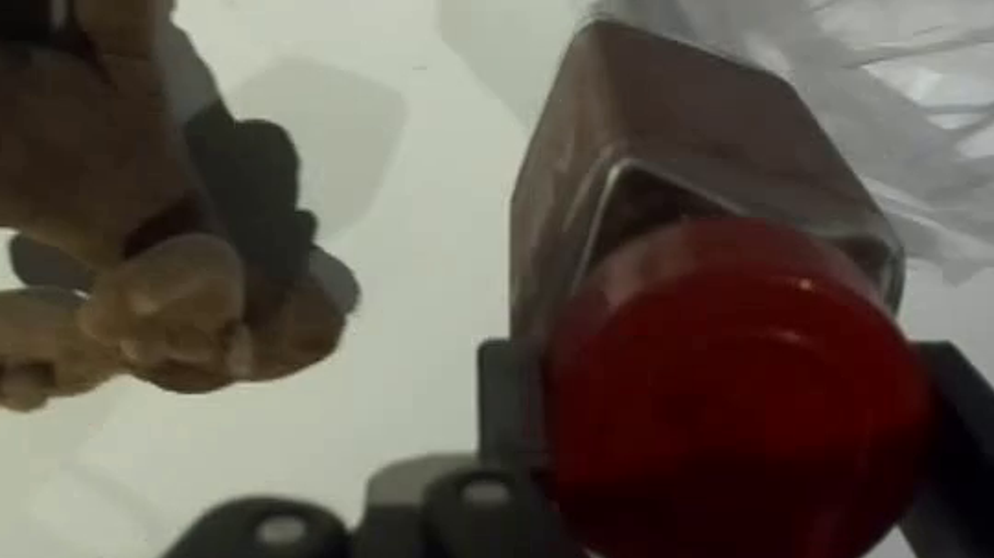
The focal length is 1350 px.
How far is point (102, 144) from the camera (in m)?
0.371
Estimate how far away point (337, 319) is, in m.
0.453
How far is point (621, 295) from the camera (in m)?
0.147
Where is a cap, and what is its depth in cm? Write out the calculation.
Position in the image: (737, 382)
Edges: (549, 422), (929, 393)
Size in the image = sqrt((929 - 549)^2 + (422 - 393)^2) = 381 px
Physical size ≈ 4.2 cm
Depth = focal length * physical size / size in the image = 1350 * 4.2 / 381 = 14.9 cm
